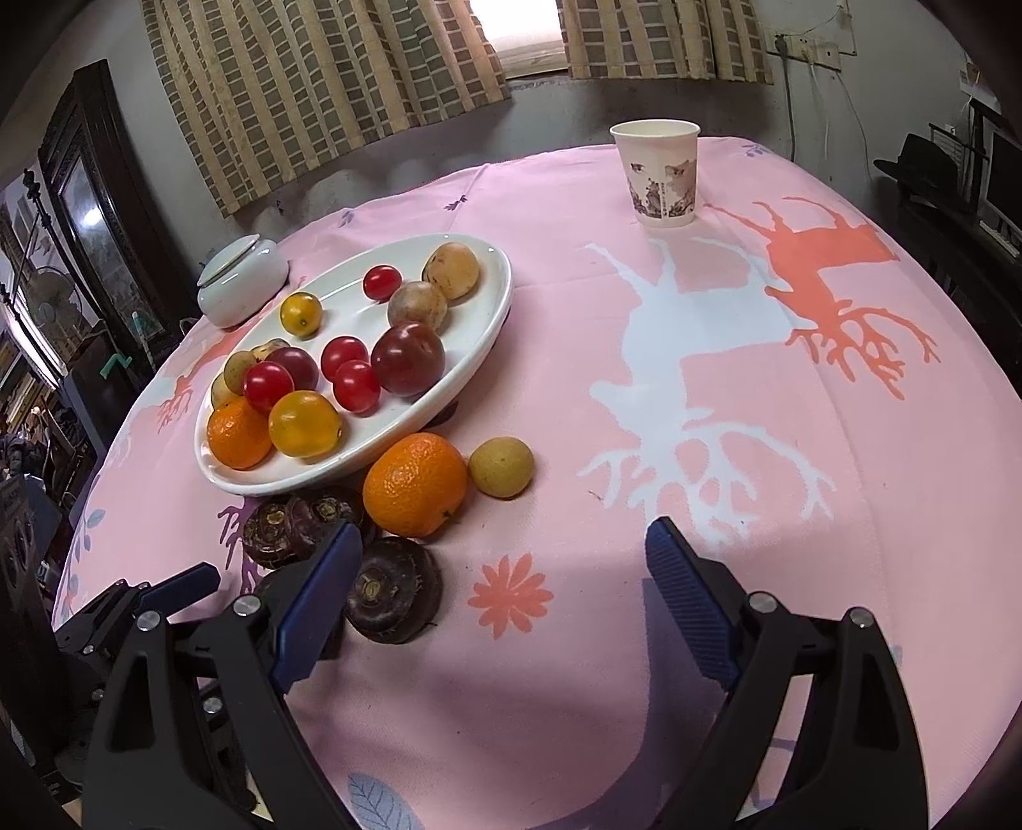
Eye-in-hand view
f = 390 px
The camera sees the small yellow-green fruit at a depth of 6.2 inches.
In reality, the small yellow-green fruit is 1.1 inches wide.
